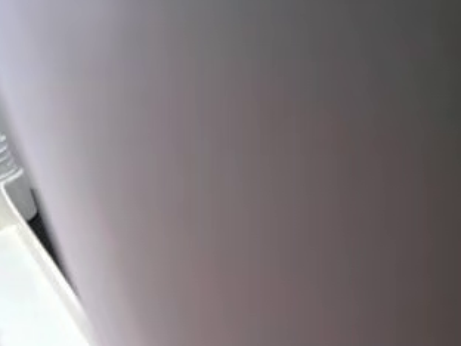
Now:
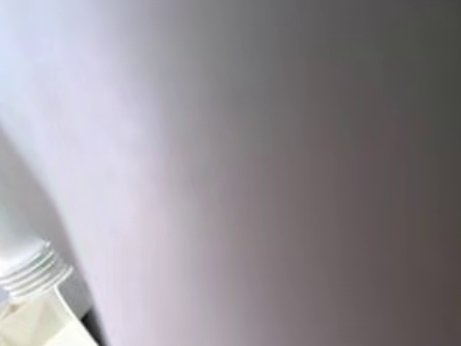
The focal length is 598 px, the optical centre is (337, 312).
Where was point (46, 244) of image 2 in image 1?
[0, 138]
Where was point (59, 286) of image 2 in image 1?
[6, 185]
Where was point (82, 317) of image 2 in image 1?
[29, 219]
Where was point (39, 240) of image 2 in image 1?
out of view
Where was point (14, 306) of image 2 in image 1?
out of view
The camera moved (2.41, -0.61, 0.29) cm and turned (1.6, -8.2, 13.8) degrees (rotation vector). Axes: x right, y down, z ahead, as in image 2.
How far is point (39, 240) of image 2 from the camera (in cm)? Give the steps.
Match in image 1: out of view, so can't triangulate
Estimated depth ≈ 48.1 cm
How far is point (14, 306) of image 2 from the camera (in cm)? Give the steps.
Match in image 1: out of view, so can't triangulate
Estimated depth ≈ 43.9 cm
